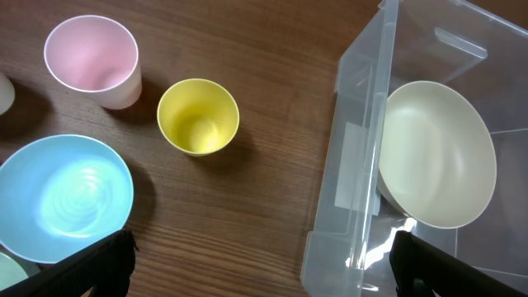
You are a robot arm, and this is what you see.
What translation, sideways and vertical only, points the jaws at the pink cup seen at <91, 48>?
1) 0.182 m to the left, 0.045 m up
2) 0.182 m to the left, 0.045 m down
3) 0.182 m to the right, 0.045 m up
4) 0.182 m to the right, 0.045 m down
1) 0.182 m to the left, 0.045 m up
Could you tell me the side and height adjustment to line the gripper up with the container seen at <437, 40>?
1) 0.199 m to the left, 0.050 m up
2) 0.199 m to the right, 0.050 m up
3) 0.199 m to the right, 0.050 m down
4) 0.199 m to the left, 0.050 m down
2) 0.199 m to the right, 0.050 m up
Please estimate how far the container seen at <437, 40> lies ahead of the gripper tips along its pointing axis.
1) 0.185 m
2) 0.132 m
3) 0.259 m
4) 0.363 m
3) 0.259 m
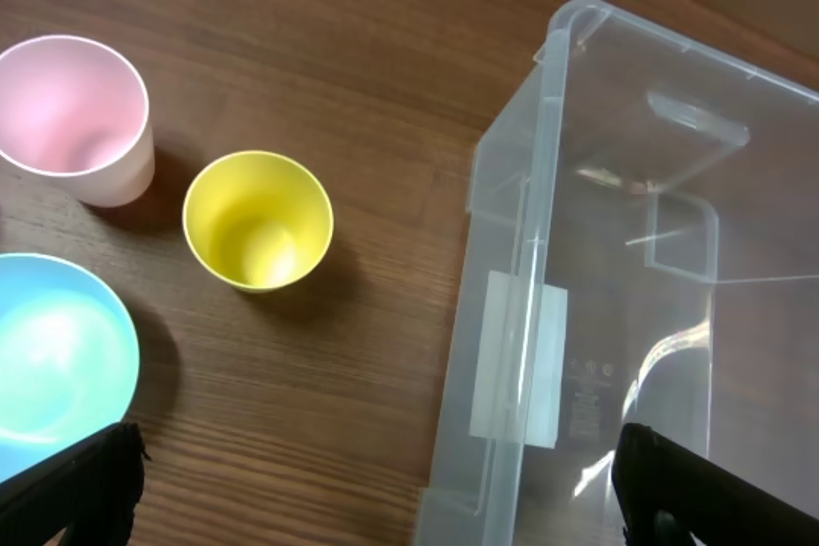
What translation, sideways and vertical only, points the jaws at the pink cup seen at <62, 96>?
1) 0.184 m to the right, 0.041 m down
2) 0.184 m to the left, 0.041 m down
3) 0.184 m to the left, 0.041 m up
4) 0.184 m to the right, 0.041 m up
3) 0.184 m to the left, 0.041 m up
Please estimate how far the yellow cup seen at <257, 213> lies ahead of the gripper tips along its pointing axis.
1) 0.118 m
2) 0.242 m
2) 0.242 m
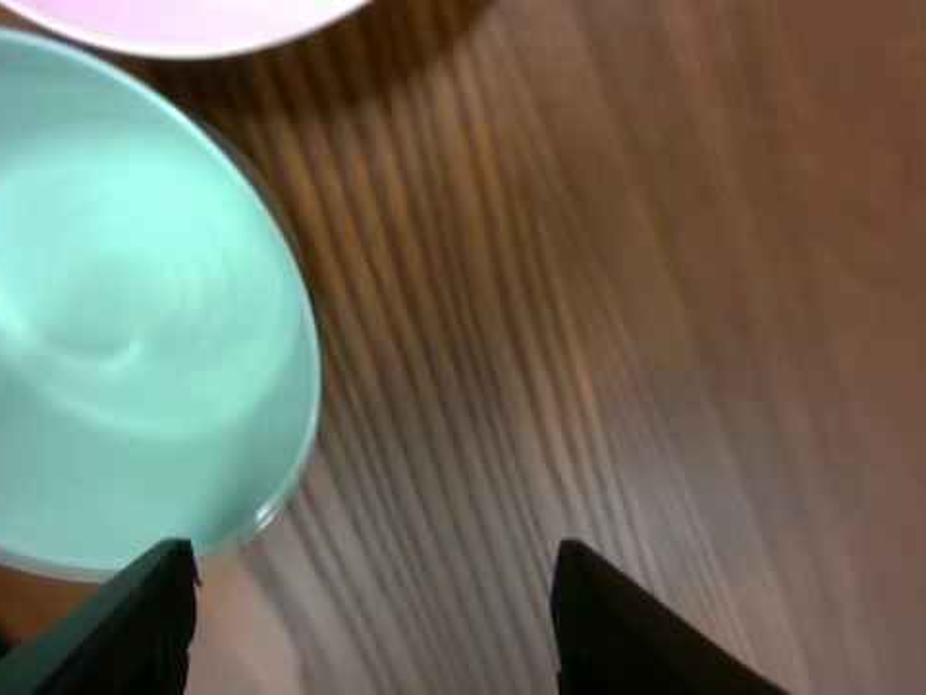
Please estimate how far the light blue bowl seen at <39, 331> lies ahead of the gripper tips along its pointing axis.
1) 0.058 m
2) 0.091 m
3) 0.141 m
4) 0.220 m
2) 0.091 m
